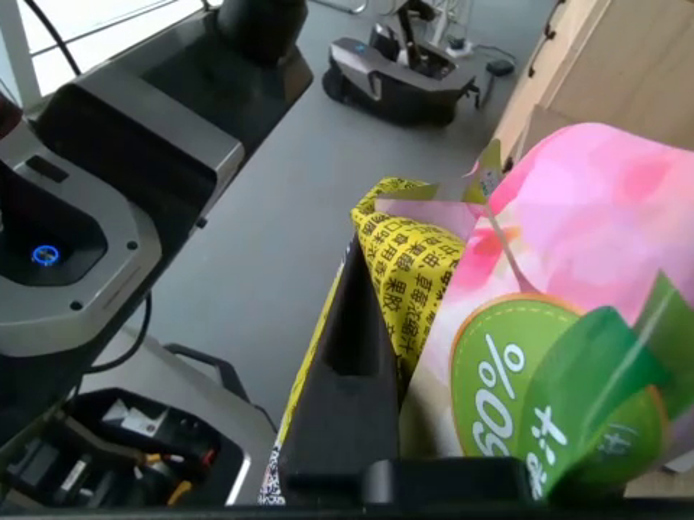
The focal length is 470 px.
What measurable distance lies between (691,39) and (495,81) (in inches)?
80.02

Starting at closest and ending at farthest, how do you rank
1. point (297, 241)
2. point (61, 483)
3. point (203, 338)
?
point (61, 483)
point (203, 338)
point (297, 241)

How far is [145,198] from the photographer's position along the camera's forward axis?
39.3 cm

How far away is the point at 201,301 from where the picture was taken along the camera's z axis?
4.005ft

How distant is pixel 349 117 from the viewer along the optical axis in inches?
78.24

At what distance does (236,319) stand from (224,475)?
19.17 inches

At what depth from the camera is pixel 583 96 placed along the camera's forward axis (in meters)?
0.845

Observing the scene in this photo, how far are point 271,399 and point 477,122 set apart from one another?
178.3cm

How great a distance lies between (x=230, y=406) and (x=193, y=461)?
0.517 ft

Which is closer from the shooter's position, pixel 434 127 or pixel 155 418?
pixel 155 418

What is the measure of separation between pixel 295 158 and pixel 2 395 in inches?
59.21

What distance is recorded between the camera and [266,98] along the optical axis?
0.494 metres

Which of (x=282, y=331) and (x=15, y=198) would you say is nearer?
(x=15, y=198)

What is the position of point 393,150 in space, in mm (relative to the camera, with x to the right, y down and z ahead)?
(196, -448, 1926)

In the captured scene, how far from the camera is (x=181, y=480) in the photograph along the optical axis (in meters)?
0.753

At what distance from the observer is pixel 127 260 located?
336 mm

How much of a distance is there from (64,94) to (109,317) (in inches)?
7.46

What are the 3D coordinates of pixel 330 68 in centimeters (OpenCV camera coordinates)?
(-6.7, -80.8, 198.6)

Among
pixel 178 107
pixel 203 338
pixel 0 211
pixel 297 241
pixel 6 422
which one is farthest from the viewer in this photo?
pixel 297 241

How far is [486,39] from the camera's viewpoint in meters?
2.933

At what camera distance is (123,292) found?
0.330 m

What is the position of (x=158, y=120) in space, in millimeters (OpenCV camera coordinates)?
(-157, -117, 402)

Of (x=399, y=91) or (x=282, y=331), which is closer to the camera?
(x=282, y=331)
